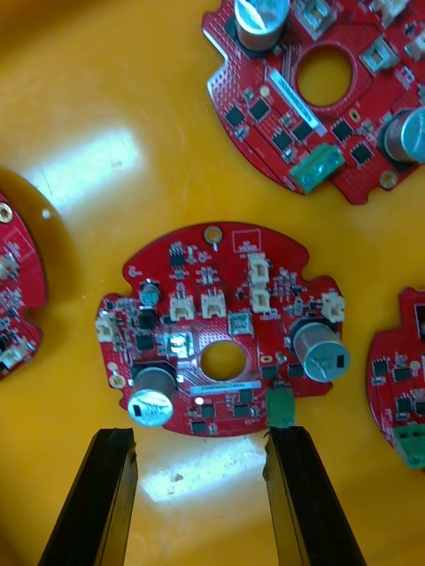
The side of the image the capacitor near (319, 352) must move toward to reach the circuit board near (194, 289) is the left.
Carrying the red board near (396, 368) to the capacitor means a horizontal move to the left in the frame.
